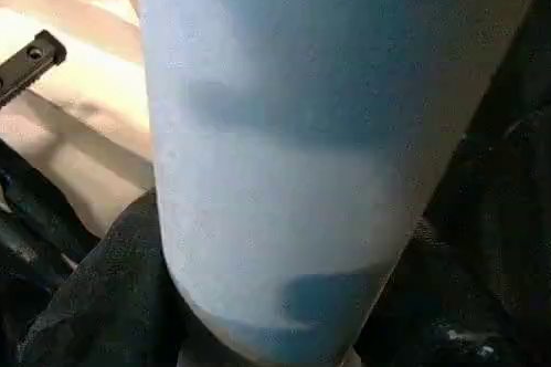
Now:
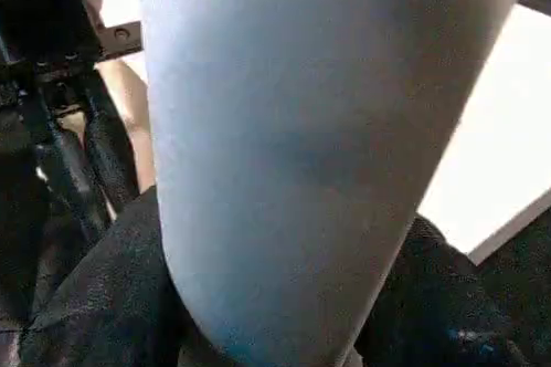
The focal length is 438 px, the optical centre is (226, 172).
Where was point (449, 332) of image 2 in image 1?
on the gripper
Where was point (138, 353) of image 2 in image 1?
on the gripper
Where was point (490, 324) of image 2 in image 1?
on the gripper
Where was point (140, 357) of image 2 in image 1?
on the gripper
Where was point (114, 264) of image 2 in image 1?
on the gripper
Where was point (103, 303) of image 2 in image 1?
on the gripper
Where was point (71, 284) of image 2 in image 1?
on the gripper
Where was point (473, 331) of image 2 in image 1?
on the gripper
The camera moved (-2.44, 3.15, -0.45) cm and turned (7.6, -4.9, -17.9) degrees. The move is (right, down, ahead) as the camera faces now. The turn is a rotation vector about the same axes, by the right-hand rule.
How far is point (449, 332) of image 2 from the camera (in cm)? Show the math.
In image 1: it moves with the camera, so can't triangulate
Depth ≈ 6.2 cm
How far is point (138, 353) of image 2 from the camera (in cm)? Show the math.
In image 1: it moves with the camera, so can't triangulate
Depth ≈ 6.2 cm
